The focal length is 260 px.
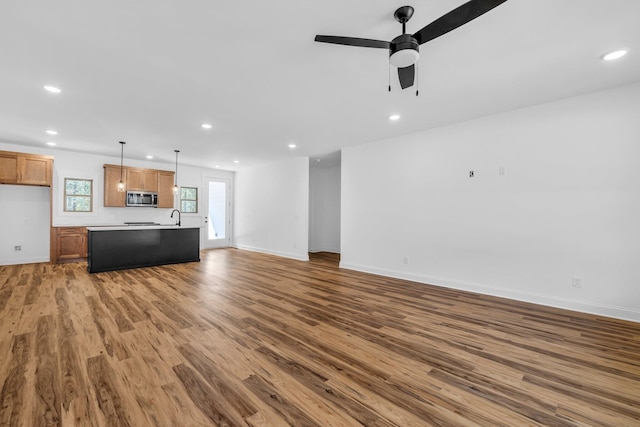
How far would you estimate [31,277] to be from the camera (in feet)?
16.2

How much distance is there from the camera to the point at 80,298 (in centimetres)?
378

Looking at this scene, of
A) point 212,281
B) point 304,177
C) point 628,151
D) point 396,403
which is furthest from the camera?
point 304,177

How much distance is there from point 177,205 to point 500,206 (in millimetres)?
8609

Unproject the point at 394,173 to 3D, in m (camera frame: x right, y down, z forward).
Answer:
(1.50, -0.81, 5.30)

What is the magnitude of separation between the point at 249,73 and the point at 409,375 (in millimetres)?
3310

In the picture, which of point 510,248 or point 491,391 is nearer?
point 491,391

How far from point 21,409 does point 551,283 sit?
5.46 metres

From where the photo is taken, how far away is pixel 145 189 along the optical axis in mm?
7582

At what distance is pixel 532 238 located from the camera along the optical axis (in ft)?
12.4

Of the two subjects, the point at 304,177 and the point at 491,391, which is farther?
the point at 304,177

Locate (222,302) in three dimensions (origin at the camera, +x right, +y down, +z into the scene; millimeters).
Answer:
(-1360, 1242, 3664)

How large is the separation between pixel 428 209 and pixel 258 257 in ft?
15.7

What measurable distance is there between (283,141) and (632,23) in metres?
4.90

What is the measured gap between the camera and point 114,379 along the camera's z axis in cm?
196

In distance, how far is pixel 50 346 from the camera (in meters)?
2.43

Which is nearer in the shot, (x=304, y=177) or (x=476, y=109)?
(x=476, y=109)

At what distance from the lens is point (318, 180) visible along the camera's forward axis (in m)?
9.15

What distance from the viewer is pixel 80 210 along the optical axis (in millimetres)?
6844

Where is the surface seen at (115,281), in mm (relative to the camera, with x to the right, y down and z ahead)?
(-3681, 1224, 4727)

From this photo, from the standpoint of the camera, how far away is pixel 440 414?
5.44ft

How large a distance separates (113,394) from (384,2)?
11.1 feet

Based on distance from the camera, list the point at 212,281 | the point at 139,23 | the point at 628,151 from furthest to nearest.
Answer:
the point at 212,281
the point at 628,151
the point at 139,23
